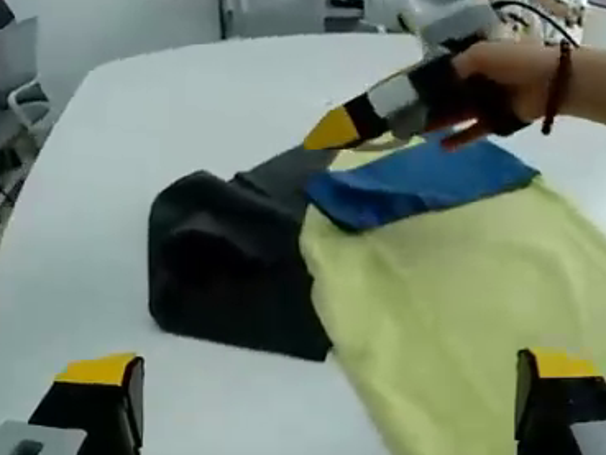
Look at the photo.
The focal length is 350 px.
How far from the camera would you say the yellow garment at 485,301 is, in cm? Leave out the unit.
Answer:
25.1
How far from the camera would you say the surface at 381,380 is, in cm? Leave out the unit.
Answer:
20.7
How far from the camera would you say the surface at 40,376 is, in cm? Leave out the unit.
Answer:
18.8
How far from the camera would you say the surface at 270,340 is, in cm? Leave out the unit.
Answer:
22.9
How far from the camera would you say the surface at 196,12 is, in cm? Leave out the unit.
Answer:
213.7
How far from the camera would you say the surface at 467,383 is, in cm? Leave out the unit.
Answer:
20.0
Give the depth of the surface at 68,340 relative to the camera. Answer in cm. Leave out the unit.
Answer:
21.5
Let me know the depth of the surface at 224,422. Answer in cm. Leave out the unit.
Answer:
18.6
